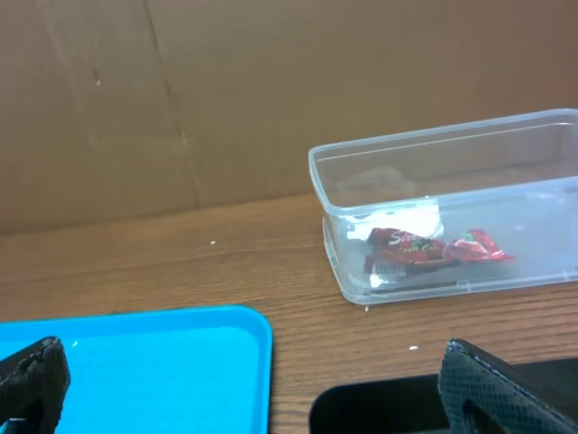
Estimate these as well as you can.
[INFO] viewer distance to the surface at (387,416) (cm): 26
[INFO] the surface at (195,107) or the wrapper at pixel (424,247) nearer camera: wrapper at pixel (424,247)
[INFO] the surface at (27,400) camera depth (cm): 7
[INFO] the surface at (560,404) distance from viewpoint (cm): 7
